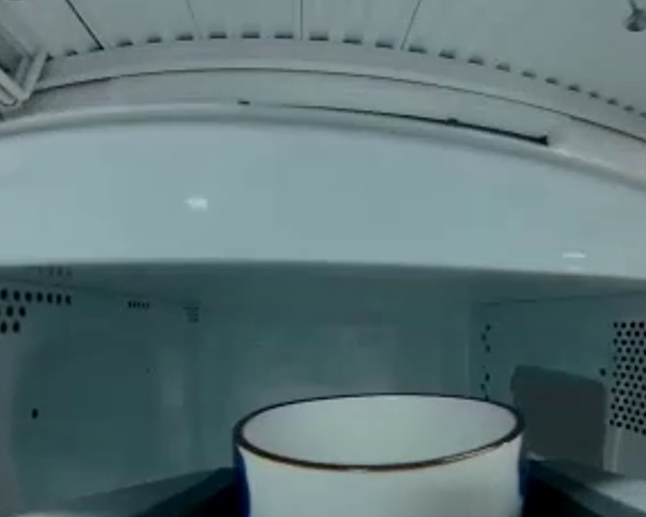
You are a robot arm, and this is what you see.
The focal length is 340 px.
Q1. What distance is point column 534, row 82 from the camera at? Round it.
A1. Approximately 232 cm

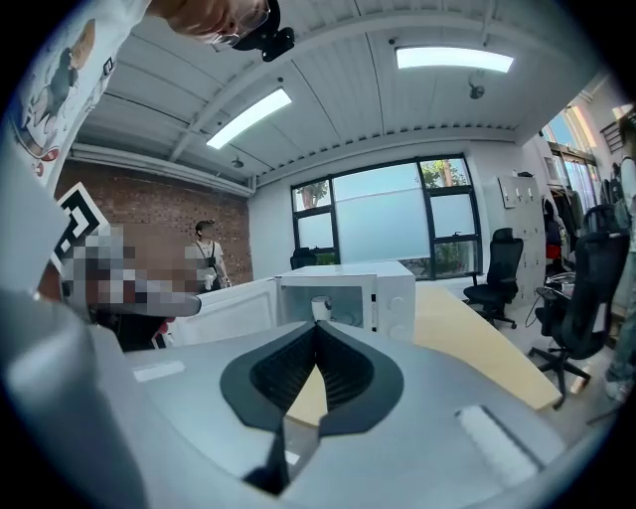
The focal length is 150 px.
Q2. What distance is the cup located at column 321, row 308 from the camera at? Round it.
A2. Approximately 53 cm

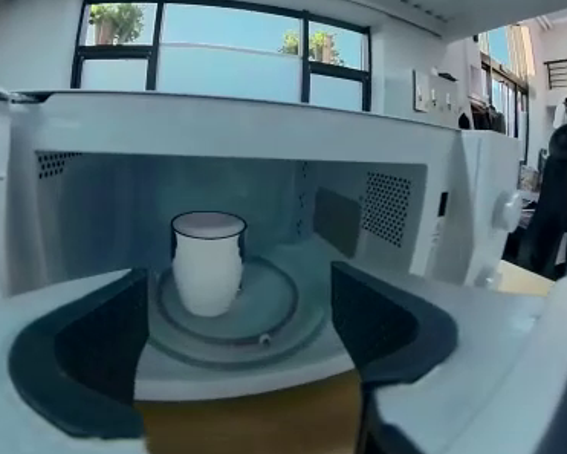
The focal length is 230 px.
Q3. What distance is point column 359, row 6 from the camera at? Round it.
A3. Approximately 185 cm

